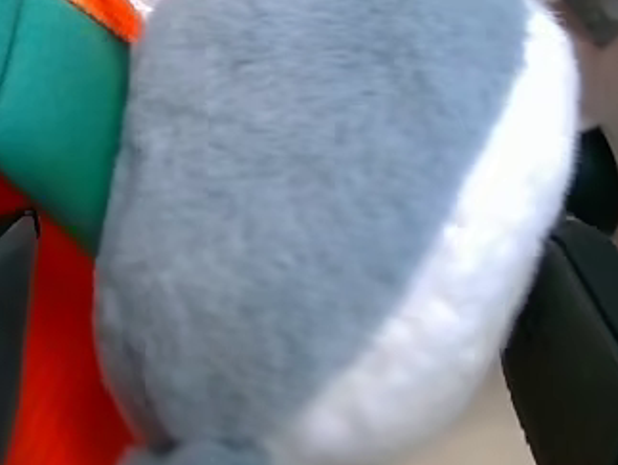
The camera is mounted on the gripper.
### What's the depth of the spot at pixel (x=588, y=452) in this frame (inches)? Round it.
4 inches

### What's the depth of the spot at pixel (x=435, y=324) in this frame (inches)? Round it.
3 inches

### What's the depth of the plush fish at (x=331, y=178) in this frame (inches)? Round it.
4 inches

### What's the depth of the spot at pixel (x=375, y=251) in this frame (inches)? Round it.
4 inches

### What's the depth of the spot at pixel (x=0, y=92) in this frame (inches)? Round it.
4 inches

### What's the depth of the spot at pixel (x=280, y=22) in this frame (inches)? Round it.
4 inches

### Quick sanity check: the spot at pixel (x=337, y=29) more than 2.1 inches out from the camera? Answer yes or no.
yes

